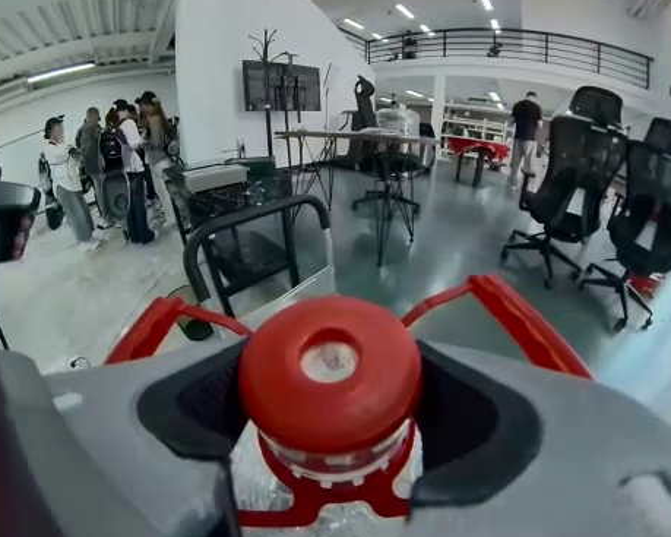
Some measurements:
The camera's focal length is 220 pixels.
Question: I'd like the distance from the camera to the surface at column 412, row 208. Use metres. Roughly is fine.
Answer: 2.01

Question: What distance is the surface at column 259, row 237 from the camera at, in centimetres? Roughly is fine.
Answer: 145

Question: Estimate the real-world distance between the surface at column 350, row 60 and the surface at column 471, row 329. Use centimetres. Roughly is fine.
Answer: 459

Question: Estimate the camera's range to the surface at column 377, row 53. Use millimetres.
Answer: 4621

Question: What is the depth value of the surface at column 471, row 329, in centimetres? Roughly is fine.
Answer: 91

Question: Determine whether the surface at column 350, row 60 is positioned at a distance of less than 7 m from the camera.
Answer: Yes.

